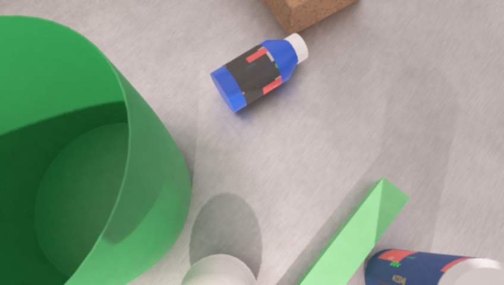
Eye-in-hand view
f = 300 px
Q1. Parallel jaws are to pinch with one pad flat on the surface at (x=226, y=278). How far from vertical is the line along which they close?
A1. 37°

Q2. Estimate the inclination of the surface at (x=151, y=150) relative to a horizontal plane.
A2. 89°

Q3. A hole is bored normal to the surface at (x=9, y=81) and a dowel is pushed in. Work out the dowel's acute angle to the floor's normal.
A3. 88°

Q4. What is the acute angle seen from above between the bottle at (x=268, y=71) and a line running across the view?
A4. 33°

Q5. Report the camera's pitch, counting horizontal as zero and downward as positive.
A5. 72°

